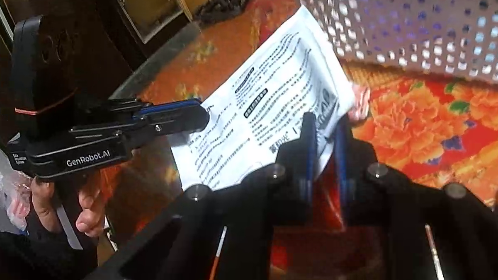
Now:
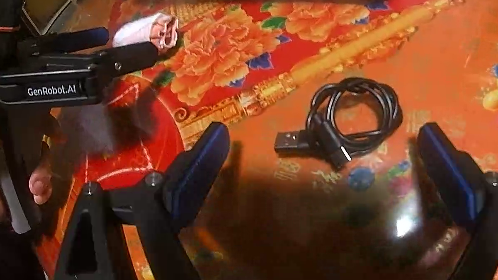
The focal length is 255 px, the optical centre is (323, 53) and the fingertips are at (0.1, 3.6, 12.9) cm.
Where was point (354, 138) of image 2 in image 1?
out of view
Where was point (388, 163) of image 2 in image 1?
out of view
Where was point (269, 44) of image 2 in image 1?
[459, 127]
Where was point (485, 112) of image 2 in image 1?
out of view
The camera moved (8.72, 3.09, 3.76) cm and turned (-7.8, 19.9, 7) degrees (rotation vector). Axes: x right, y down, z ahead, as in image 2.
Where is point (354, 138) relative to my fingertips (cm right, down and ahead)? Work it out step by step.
In image 1: out of view, so can't triangulate
Depth ≈ 12.0 cm
Right of the camera ≈ 1.5 cm
Down from the camera ≈ 4.2 cm
Offset = (right, down, depth) − fingertips = (1.5, 4.2, 12.0) − (0.1, 3.6, 12.9) = (1.4, 0.6, -0.9) cm
Is that point where the fingertips would close? yes
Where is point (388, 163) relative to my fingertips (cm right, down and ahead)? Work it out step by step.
In image 1: out of view, so can't triangulate
Depth ≈ 12.0 cm
Right of the camera ≈ 3.3 cm
Down from the camera ≈ 5.7 cm
Offset = (right, down, depth) − fingertips = (3.3, 5.7, 12.0) − (0.1, 3.6, 12.9) = (3.2, 2.1, -0.9) cm
Is that point where the fingertips would close? maybe
